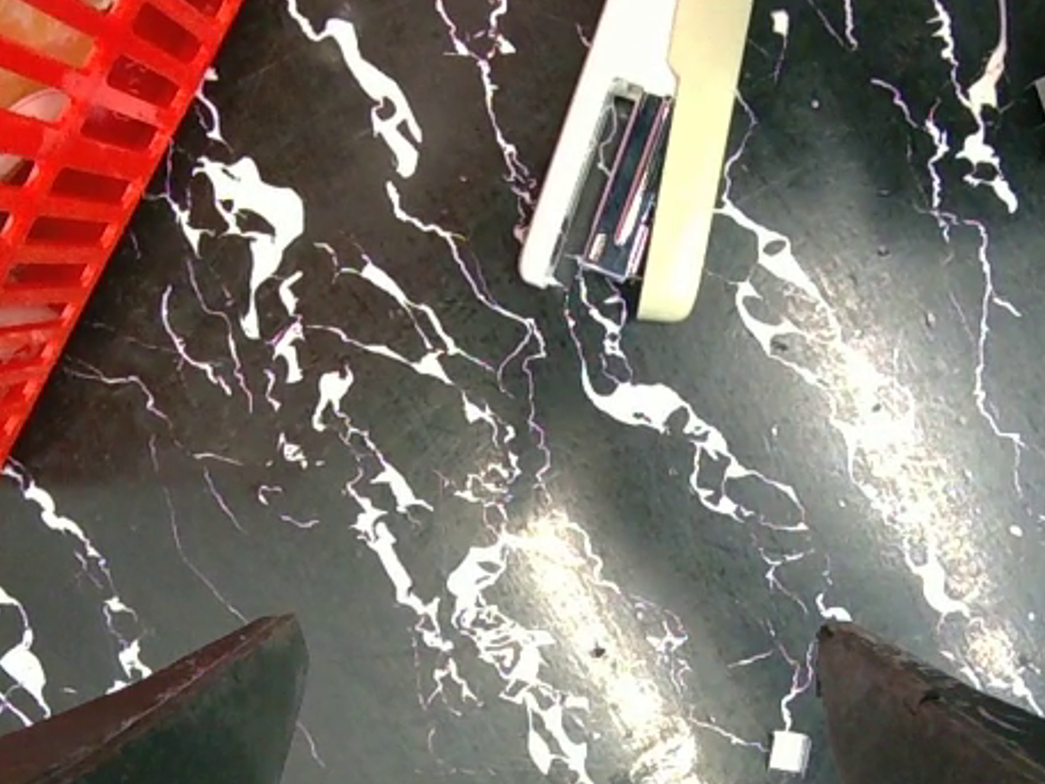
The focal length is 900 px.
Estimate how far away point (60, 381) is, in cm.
30.6
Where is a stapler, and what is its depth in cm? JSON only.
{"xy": [661, 74], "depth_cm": 24.9}
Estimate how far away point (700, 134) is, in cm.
25.0
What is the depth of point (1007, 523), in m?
0.291
